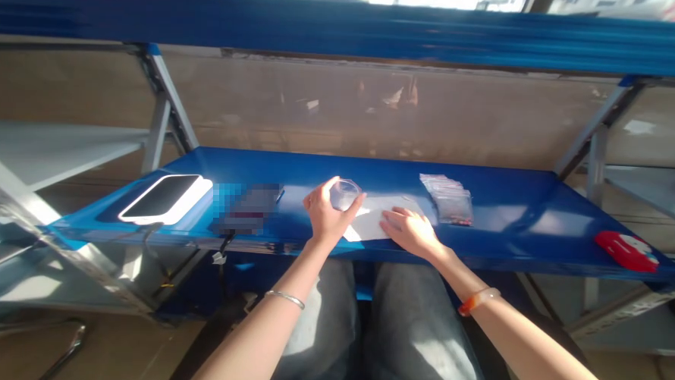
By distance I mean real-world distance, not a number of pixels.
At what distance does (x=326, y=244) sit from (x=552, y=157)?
1.032 meters

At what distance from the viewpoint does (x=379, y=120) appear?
1156 millimetres

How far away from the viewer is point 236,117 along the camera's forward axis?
131.8 centimetres

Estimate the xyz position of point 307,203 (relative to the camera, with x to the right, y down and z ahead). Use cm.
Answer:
(-5.1, 3.0, 44.7)

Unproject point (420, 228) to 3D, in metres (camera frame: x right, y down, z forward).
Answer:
(0.144, 0.085, 0.421)

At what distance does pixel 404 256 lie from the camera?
0.474m

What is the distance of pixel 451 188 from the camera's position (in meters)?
0.545

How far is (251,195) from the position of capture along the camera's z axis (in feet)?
1.754

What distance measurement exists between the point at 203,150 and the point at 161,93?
0.773 feet

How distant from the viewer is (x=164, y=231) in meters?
0.502

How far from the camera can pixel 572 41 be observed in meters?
0.150

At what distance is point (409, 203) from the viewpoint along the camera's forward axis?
0.536 metres

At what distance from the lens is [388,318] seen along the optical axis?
1.446ft

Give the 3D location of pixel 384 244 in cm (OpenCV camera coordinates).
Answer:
(8.6, 12.7, 45.5)
